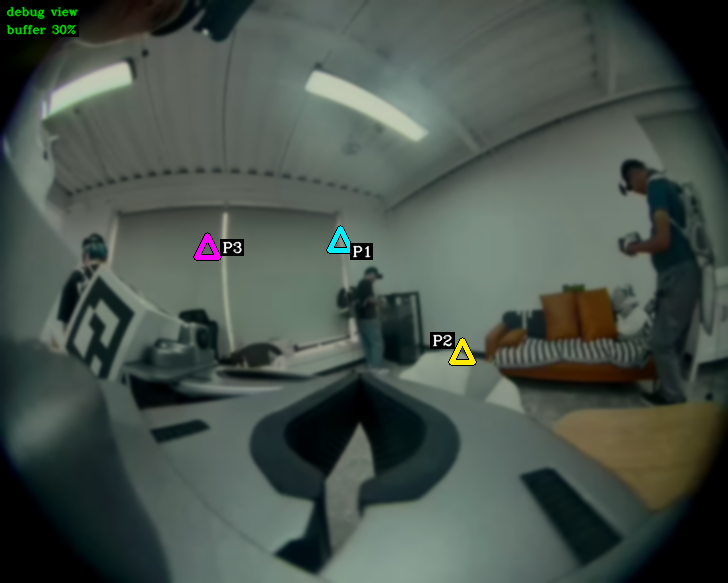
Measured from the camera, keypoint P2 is 225 cm away.
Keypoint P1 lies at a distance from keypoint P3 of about 196 cm.
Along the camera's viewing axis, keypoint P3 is 176 cm out.
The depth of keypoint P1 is 277 cm.
